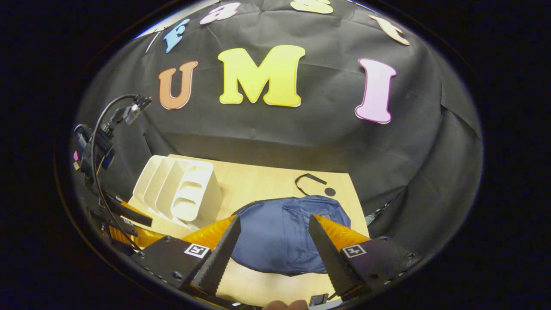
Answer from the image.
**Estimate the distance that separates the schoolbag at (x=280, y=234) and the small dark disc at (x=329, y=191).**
32.0 centimeters

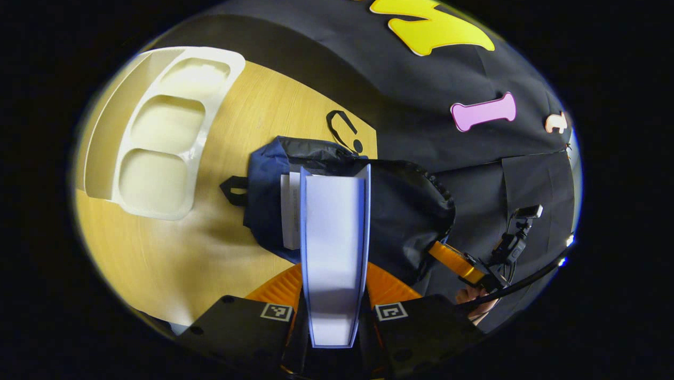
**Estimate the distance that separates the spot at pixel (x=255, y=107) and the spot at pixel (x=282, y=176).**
20.3 centimeters

